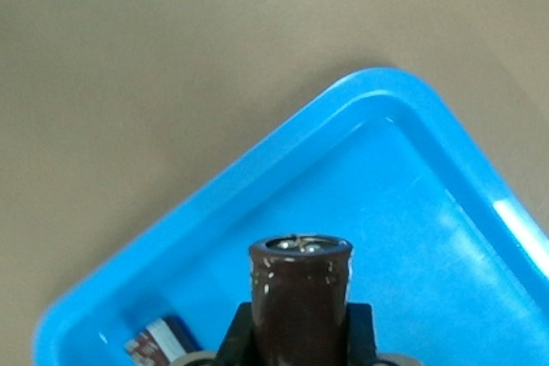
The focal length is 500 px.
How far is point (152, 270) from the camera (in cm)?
27.4
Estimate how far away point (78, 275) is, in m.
0.299
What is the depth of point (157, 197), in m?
0.293
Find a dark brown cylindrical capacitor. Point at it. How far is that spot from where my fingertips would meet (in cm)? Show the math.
Where the fingertips would meet: at (303, 350), depth ≈ 16.4 cm
Dark brown cylindrical capacitor: at (300, 343), depth ≈ 13.0 cm
Forward = object depth − fingertip depth = 13.0 − 16.4 = -3.4 cm
Right of the fingertips ≈ 0.1 cm
Down from the fingertips ≈ -1.5 cm
Distance = √(forward² + right² + down²) = √((-3.4)² + 0.1² + (-1.5)²) = 3.7 cm
